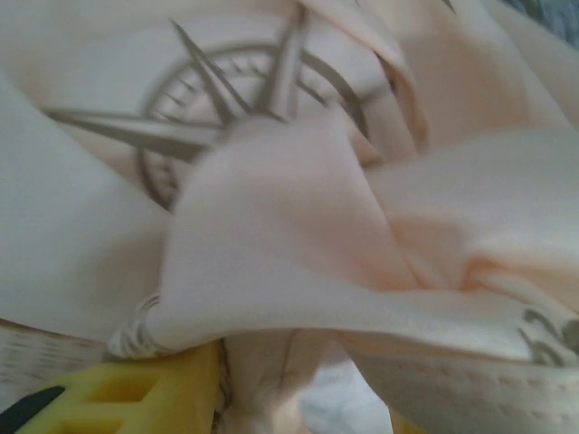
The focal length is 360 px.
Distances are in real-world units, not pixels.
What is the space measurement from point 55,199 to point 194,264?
5.0 cm

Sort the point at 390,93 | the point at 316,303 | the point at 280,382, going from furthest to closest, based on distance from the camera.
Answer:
the point at 390,93 → the point at 280,382 → the point at 316,303

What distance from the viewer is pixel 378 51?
0.368 ft

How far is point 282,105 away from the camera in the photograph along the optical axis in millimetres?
107

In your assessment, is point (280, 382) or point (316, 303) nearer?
point (316, 303)

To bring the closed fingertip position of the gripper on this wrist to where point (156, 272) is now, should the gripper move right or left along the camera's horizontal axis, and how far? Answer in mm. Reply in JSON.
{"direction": "left", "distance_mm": 38}

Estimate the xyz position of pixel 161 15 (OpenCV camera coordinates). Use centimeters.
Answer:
(-3.9, -6.0, 10.4)

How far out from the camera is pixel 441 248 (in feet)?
0.222

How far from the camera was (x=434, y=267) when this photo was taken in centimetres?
6.9

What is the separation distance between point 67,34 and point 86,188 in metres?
0.046

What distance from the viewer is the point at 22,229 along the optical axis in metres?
0.090

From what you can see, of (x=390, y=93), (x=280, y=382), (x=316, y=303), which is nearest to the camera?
(x=316, y=303)

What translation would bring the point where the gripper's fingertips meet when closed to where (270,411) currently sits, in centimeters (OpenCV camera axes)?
(-0.8, 1.8, 0.4)

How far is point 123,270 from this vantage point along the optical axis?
93mm

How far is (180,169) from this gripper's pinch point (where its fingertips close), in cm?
6.0

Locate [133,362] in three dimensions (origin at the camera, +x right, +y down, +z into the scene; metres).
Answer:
(-0.033, 0.030, 0.073)

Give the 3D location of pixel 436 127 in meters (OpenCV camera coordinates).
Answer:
(0.049, -0.031, 0.121)

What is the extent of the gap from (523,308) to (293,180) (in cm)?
4.8

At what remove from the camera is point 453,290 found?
66mm

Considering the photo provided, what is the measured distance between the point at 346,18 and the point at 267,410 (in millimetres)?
117

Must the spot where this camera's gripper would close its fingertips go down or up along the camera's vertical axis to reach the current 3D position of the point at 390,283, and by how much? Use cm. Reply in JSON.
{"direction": "up", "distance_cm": 2.2}

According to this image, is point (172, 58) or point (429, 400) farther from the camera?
point (172, 58)

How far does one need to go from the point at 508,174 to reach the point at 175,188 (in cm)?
8.3

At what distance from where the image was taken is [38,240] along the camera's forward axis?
9.1 centimetres

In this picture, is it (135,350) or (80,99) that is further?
(80,99)

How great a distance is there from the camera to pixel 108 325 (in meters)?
0.093

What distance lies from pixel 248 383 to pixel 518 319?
6.8 centimetres
